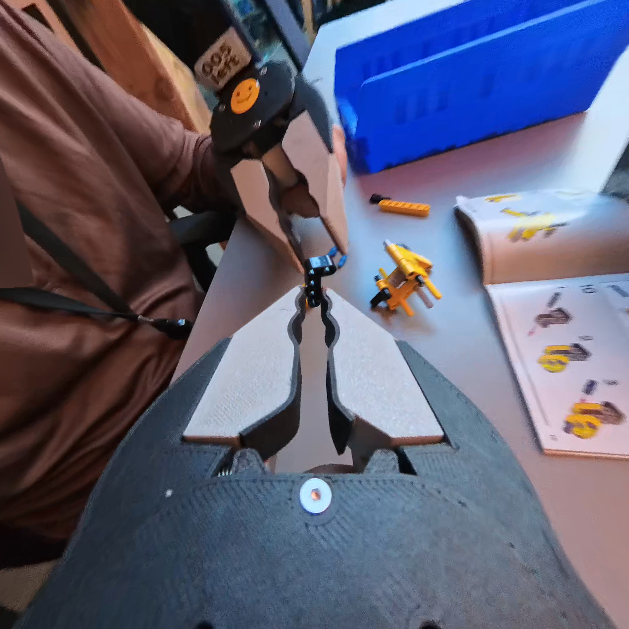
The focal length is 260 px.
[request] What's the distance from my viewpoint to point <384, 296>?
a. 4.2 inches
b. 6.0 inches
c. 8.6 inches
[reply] c
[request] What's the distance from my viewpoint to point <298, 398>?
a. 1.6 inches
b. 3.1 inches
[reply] b
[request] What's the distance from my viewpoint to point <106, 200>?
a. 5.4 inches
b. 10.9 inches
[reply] b
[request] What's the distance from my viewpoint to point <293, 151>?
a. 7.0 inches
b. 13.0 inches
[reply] a
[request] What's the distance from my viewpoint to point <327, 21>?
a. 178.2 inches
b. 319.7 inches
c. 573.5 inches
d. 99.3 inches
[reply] d
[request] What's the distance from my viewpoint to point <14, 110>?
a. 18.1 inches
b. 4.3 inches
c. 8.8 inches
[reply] c
